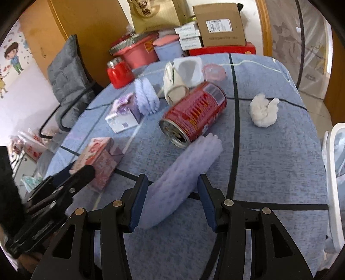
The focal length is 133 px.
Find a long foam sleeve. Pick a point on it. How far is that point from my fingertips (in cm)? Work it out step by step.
Where the fingertips would meet: at (172, 181), depth ≈ 12.9 cm
Long foam sleeve: at (183, 176), depth ≈ 11.6 cm
Ahead = object depth - fingertip depth = 11.6 - 12.9 = -1.3 cm
Right of the fingertips ≈ 1.0 cm
Down from the fingertips ≈ -0.8 cm
Distance = sqrt(ahead^2 + right^2 + down^2) = sqrt((-1.3)^2 + 1.0^2 + (-0.8)^2) = 1.8 cm
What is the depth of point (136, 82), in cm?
25.8
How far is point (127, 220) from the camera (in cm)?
6.5
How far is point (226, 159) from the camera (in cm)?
13.8
